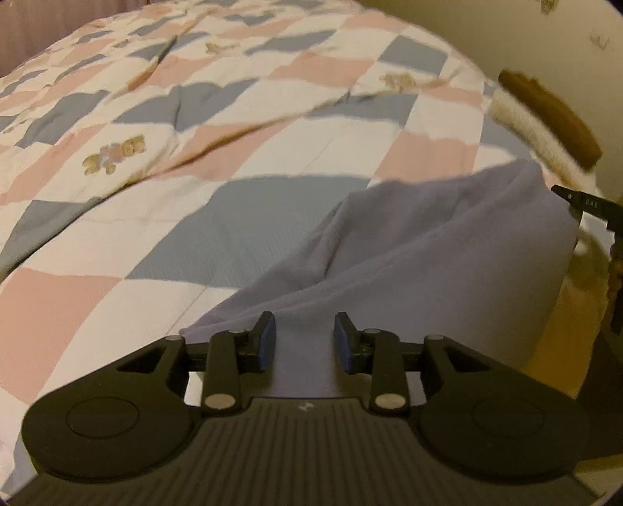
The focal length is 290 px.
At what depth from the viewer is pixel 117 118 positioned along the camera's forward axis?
0.304 meters

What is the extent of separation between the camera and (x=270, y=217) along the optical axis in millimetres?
251

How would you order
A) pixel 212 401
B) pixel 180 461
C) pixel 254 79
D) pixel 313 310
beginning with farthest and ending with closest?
pixel 254 79
pixel 313 310
pixel 212 401
pixel 180 461

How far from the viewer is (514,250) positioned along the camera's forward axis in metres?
0.231

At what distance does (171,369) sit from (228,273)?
0.146 metres

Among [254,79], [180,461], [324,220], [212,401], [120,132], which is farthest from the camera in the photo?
[254,79]

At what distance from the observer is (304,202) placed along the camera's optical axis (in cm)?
26.0

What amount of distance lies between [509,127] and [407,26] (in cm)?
36.0

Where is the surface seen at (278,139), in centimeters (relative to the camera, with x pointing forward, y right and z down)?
(31.4, -3.1, -12.4)

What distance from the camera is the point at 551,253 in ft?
0.763

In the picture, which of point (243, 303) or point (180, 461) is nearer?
point (180, 461)

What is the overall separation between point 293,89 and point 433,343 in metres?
0.404

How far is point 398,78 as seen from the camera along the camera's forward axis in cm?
45.2

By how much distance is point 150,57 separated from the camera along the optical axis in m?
0.419

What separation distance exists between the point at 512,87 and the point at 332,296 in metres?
0.574

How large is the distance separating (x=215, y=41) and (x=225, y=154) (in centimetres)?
39.2

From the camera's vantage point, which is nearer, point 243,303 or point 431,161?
point 243,303

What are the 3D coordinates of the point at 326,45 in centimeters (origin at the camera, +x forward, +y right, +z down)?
(47.9, 4.1, -40.7)

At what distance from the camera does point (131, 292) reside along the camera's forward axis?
19.0 cm

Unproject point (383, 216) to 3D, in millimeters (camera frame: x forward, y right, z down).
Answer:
(226, 62, -25)

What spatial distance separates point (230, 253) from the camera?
0.228 metres

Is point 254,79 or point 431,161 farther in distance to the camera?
point 254,79

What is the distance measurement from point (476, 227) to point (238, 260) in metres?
0.220
